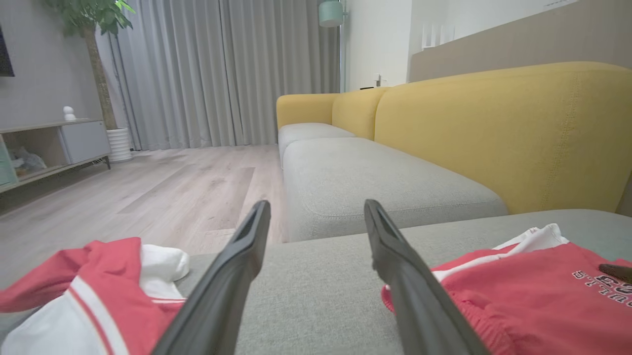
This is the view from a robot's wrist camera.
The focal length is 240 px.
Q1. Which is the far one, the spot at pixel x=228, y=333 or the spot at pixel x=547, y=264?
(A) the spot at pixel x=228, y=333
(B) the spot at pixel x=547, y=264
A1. (B) the spot at pixel x=547, y=264

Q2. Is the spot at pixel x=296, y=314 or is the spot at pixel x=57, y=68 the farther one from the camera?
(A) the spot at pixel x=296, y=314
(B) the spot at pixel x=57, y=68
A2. (B) the spot at pixel x=57, y=68

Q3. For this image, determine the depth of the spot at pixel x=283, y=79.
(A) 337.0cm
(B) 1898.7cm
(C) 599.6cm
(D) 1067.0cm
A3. (A) 337.0cm

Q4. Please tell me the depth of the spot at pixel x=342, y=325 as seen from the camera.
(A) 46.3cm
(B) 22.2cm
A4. (B) 22.2cm

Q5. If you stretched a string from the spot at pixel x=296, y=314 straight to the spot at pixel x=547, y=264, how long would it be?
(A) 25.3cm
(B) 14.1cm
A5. (A) 25.3cm

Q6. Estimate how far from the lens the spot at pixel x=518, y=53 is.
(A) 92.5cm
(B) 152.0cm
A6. (A) 92.5cm

